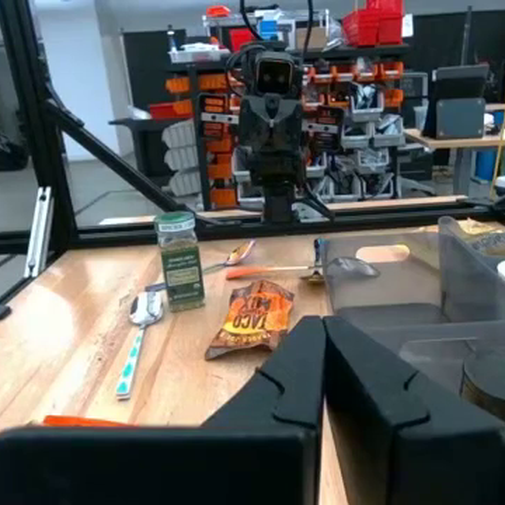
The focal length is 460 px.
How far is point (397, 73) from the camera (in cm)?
224.7
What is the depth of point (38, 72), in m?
0.66
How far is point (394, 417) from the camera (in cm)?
6.0
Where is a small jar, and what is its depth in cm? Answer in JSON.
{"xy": [176, 223], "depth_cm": 50.6}
